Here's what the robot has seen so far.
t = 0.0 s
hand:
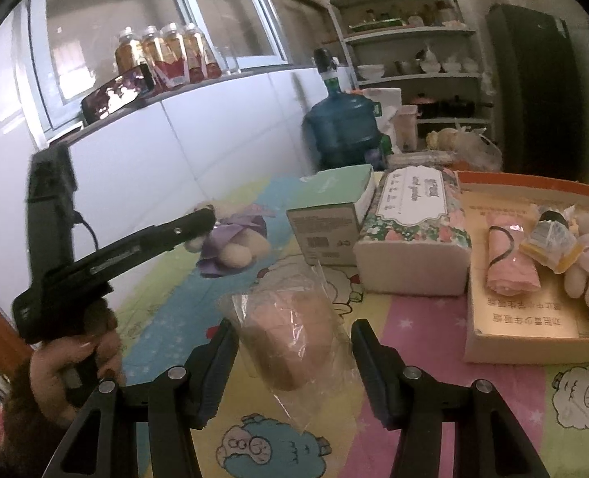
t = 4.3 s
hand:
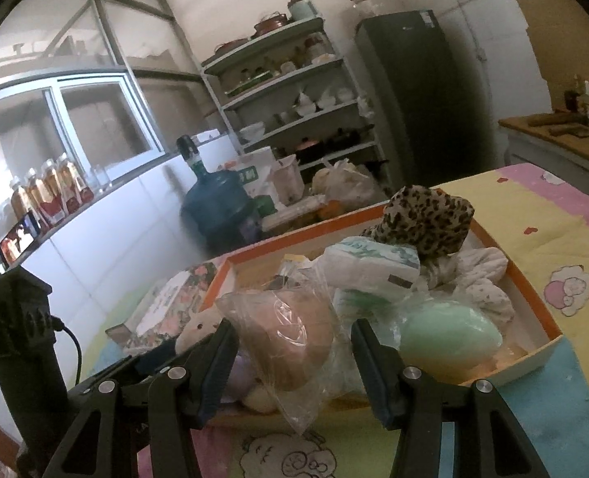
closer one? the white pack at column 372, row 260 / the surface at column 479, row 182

white pack at column 372, row 260

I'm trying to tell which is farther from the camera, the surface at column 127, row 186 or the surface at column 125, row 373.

surface at column 127, row 186

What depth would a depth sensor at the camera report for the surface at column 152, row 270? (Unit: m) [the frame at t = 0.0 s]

0.382

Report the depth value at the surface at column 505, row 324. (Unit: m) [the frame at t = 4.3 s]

0.123

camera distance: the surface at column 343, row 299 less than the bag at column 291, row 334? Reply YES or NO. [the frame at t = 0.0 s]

NO.

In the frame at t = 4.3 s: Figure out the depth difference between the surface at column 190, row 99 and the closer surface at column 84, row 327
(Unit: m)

1.290

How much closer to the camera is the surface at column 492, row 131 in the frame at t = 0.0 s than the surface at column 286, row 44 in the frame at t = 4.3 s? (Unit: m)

0.373

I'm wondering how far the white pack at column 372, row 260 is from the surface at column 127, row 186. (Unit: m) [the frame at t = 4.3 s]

0.884

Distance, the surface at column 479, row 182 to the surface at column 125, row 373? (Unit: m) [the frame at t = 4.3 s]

0.472

